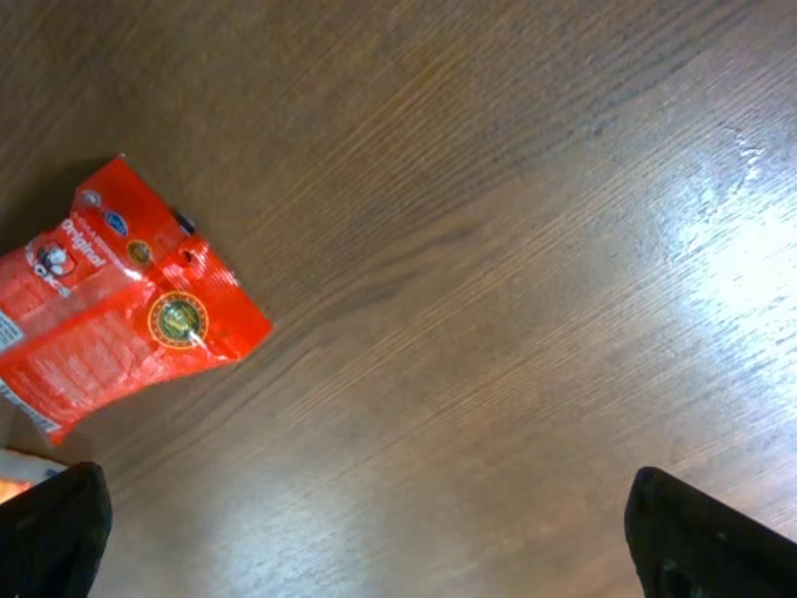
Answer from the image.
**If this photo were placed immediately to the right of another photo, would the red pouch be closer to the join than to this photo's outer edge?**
yes

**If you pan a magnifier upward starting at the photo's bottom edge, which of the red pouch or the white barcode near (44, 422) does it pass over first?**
the white barcode

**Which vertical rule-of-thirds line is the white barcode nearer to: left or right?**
left

